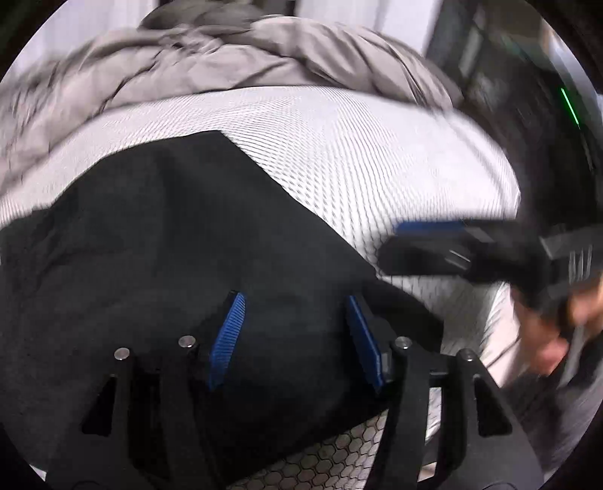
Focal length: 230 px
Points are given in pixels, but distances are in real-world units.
**Question:** Find the distance between pixel x=169, y=123 and pixel x=165, y=80. Reply in plain English.
**Answer:** The real-world distance between pixel x=169, y=123 and pixel x=165, y=80 is approximately 207 mm.

**Question:** I'd like the distance from the camera to pixel x=268, y=103. Reply in plain English.
**Answer:** The distance from the camera to pixel x=268, y=103 is 428 mm.

**Question:** What distance separates pixel x=285, y=420 from pixel x=153, y=72? Reply in plain English.
**Answer:** The estimated distance from pixel x=153, y=72 to pixel x=285, y=420 is 727 mm.

**Question:** Guess how far pixel x=221, y=121 is from the lens. Reply in plain English.
**Answer:** The camera sees pixel x=221, y=121 at a depth of 360 mm.

